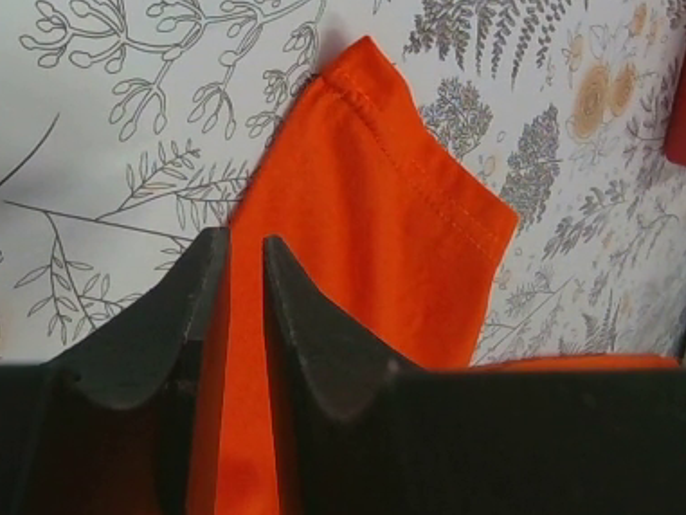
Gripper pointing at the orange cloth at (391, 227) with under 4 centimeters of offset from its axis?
no
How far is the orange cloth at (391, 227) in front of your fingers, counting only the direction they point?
~5.6 centimeters
